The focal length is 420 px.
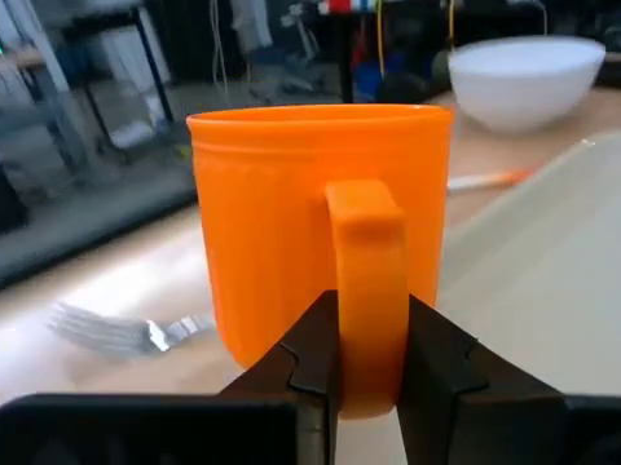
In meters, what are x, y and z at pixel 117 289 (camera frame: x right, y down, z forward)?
(-0.147, 0.044, 0.315)

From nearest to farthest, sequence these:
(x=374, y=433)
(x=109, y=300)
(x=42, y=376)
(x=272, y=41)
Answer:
(x=374, y=433), (x=42, y=376), (x=109, y=300), (x=272, y=41)

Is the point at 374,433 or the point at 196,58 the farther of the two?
the point at 196,58

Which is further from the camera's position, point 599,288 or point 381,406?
point 599,288

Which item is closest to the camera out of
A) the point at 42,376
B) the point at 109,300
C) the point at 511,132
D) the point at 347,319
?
the point at 347,319

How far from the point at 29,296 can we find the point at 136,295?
91mm

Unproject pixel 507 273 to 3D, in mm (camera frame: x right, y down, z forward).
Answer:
(130, 27, 275)

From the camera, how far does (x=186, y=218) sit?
395 mm

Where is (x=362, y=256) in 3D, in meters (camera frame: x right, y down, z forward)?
(0.010, 0.005, 0.079)

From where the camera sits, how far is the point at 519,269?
277 mm

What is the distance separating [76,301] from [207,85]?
4.760 m

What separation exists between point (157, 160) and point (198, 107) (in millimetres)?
1064

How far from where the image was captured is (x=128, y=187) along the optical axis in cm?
266.8

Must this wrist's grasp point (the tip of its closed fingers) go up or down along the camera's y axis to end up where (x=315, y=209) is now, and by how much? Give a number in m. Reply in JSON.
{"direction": "up", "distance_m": 0.026}

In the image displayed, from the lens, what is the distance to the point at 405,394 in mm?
76

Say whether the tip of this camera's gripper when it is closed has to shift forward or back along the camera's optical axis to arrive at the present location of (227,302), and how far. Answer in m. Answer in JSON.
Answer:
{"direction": "forward", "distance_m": 0.023}

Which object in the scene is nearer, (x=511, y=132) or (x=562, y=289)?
(x=562, y=289)

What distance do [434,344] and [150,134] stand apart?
3.434 meters

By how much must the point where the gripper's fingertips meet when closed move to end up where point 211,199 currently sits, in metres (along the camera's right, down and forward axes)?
(-0.039, -0.030, 0.014)

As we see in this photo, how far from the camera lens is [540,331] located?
0.760 feet

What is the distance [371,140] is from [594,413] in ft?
0.279

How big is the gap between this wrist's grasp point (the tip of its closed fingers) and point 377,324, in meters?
0.031

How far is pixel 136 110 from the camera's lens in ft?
11.475

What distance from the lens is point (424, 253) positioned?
0.130 m

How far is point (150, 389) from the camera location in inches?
9.14

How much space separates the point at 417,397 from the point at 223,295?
0.080 metres

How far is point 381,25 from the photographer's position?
7.241ft
